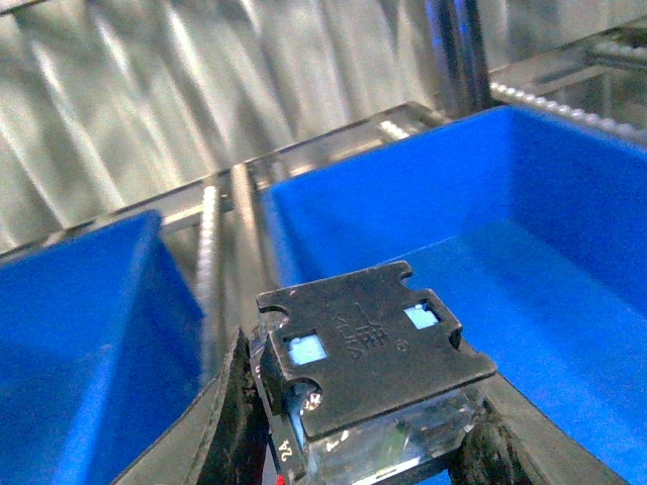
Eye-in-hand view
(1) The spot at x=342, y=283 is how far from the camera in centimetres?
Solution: 8.9
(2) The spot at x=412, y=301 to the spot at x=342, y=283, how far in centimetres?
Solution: 1.6
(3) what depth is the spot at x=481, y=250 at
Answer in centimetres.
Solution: 55.1
